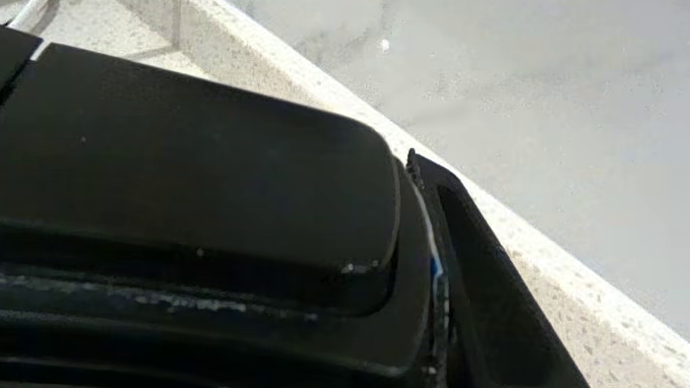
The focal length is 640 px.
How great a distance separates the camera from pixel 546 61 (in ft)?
0.93

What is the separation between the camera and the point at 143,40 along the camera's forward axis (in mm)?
414

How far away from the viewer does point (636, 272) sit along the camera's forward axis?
0.982 ft

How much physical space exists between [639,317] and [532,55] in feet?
0.43

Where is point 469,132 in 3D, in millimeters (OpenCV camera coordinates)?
(61, -31, 327)

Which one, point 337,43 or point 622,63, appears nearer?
point 622,63

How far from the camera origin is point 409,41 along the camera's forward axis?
325 mm

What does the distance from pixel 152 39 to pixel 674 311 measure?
1.118 feet

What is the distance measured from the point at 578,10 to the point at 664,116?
54 mm

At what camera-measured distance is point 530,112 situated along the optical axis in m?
0.30

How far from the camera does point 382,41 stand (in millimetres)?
336

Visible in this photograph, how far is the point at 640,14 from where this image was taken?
24.8 centimetres

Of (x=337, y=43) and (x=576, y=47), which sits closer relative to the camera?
(x=576, y=47)

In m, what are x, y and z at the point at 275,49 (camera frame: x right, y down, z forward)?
(-0.043, -0.086, 0.379)

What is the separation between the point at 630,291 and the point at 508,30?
0.13m

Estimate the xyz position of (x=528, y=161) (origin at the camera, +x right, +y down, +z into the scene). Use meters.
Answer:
(0.086, -0.015, 0.312)

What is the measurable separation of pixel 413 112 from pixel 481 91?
4.4cm

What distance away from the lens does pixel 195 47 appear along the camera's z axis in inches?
16.06

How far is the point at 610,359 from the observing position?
30.4 centimetres

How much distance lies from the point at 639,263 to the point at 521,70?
0.10 metres
